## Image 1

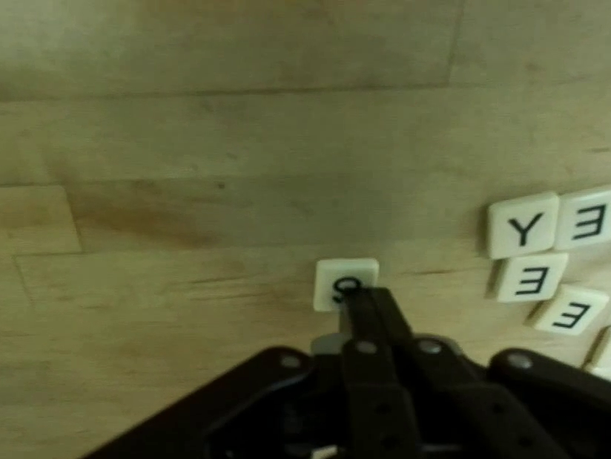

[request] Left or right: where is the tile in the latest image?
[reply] Right
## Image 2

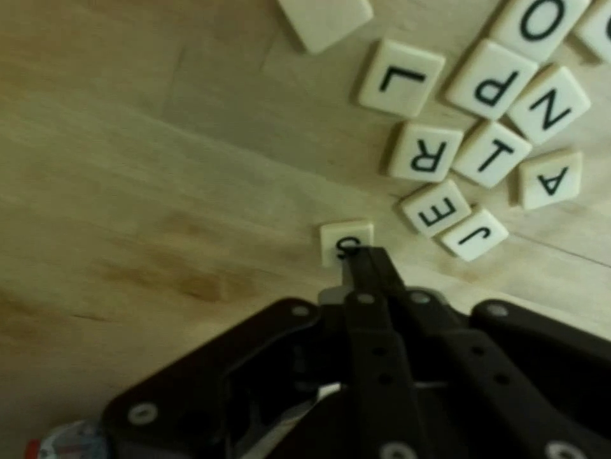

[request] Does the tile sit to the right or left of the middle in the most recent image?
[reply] Right
